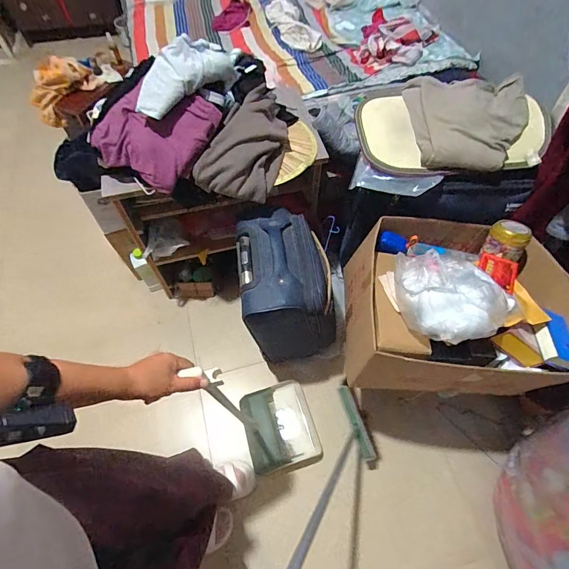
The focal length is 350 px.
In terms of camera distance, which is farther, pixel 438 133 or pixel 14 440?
pixel 438 133

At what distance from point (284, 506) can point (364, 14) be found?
255.6 cm

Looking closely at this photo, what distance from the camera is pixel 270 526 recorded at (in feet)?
3.81

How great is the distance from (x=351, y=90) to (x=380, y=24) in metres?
0.70

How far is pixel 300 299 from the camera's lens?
3.035 ft

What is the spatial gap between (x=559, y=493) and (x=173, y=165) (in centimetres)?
132.2

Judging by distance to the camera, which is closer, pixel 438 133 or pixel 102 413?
pixel 438 133

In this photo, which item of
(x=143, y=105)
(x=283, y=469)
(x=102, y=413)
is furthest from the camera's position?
(x=102, y=413)

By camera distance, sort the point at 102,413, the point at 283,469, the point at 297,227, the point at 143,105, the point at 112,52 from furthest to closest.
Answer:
the point at 112,52
the point at 102,413
the point at 283,469
the point at 297,227
the point at 143,105

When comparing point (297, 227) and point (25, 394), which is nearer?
point (25, 394)

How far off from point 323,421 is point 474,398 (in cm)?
60.2

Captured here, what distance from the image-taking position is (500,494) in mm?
1089

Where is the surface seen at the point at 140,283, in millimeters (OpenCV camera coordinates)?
(-648, -6, 1581)

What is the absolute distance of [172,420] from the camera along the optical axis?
1504 mm

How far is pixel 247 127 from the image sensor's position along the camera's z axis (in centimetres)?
94.5

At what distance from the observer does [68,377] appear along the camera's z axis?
446 mm

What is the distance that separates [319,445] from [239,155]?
1.00 metres

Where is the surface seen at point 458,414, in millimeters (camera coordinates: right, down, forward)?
(680, 507, 1366)

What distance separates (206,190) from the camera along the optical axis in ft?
3.19

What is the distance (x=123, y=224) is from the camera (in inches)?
50.44

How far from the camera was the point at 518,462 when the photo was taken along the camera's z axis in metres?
1.10

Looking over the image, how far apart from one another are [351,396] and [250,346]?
46.7cm

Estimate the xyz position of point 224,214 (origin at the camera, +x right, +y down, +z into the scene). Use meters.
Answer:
(-0.221, -0.257, 1.292)
